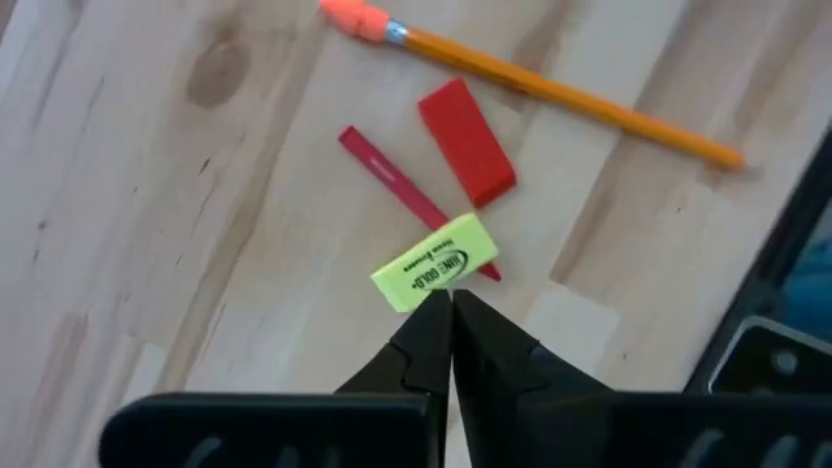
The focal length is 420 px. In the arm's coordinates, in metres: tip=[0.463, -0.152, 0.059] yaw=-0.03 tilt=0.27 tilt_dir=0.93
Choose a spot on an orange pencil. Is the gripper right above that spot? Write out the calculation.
Orange pencil: at (362, 20)
Going straight down, the gripper lands at: (420, 266)
Gap right in the picture ≈ -0.022 m
Gap up in the picture ≈ 0.092 m
Picture right, in the arm's axes = (cos(yaw), sin(yaw)) = (cos(-0.03), sin(-0.03)) = (1.000, -0.030)
Picture up, in the arm's axes = (-sin(yaw), cos(yaw)) = (0.030, 1.000)
Move = gap right × picture right + gap up × picture up = -0.022 × (1.000, -0.030) + 0.092 × (0.030, 1.000) = (-0.019, 0.093) m
Goal = tip + move = (0.463, -0.152) + (-0.019, 0.093) = (0.444, -0.059) m
Distance to move = √((-0.019)² + 0.093²) = 0.095 m
Lined up (within 0.02 m)? 0.095 ≥ 0.02, so no
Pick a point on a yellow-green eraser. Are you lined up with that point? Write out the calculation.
Yellow-green eraser: at (458, 248)
Going straight down, the gripper lands at: (420, 266)
Gap right in the picture ≈ 0.014 m
Gap up in the picture ≈ 0.008 m
Picture right, in the arm's axes = (cos(yaw), sin(yaw)) = (cos(-0.03), sin(-0.03)) = (1.000, -0.030)
Picture up, in the arm's axes = (-sin(yaw), cos(yaw)) = (0.030, 1.000)
Move = gap right × picture right + gap up × picture up = 0.014 × (1.000, -0.030) + 0.008 × (0.030, 1.000) = (0.014, 0.008) m
Goal = tip + move = (0.463, -0.152) + (0.014, 0.008) = (0.477, -0.144) m
Distance to move = √(0.014² + 0.008²) = 0.016 m
Lined up (within 0.02 m)? 0.016 < 0.02, so yes
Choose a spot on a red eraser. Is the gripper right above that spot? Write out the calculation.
Red eraser: at (449, 109)
Going straight down, the gripper lands at: (420, 266)
Gap right in the picture ≈ 0.011 m
Gap up in the picture ≈ 0.062 m
Picture right, in the arm's axes = (cos(yaw), sin(yaw)) = (cos(-0.03), sin(-0.03)) = (1.000, -0.030)
Picture up, in the arm's axes = (-sin(yaw), cos(yaw)) = (0.030, 1.000)
Move = gap right × picture right + gap up × picture up = 0.011 × (1.000, -0.030) + 0.062 × (0.030, 1.000) = (0.013, 0.062) m
Goal = tip + move = (0.463, -0.152) + (0.013, 0.062) = (0.476, -0.090) m
Distance to move = √(0.013² + 0.062²) = 0.063 m
Lined up (within 0.02 m)? 0.063 ≥ 0.02, so no
